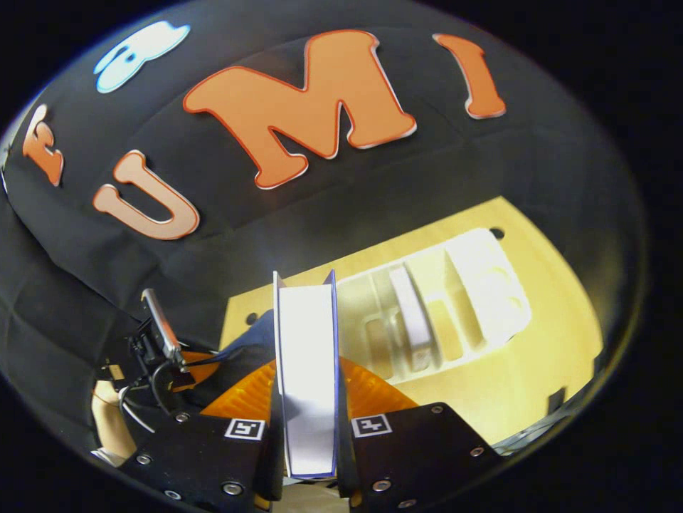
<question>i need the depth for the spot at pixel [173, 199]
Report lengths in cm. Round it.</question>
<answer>40 centimeters</answer>
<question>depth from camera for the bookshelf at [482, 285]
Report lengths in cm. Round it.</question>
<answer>38 centimeters</answer>
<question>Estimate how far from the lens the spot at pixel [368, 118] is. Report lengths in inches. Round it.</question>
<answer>14 inches</answer>
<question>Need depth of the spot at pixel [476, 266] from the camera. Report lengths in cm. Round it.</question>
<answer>40 centimeters</answer>
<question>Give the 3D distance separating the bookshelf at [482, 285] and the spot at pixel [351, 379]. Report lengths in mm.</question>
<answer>382 millimeters</answer>
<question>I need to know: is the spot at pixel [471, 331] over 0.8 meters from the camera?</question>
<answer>No</answer>
